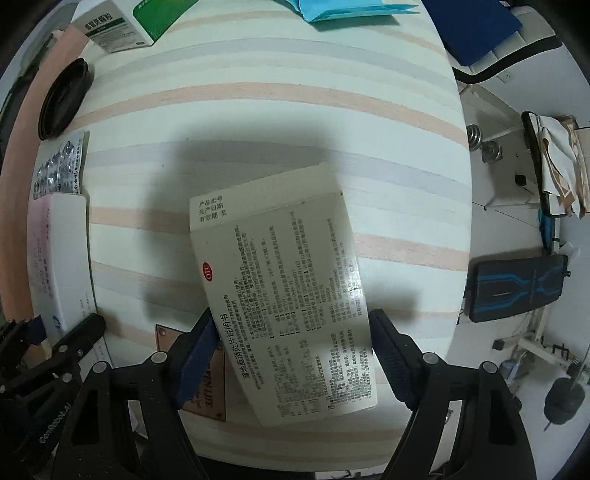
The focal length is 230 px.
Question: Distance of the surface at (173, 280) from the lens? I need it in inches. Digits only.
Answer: 4.4

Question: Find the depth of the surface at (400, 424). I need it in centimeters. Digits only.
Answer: 12.3

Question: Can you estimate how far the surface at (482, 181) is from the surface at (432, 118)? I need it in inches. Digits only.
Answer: 44.5

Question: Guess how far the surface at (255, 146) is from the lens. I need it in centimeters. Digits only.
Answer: 10.2

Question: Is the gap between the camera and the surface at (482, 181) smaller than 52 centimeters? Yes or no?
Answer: No

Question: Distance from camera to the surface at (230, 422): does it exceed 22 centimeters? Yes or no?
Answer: No

